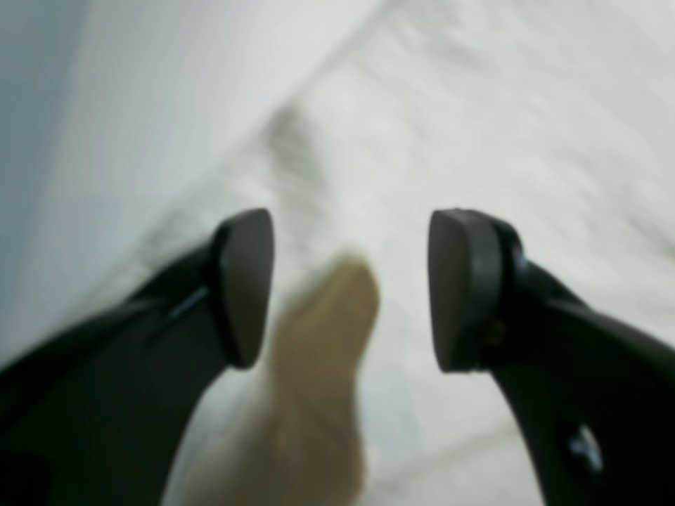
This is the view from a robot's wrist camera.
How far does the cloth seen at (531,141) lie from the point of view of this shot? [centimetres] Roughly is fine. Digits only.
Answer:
16
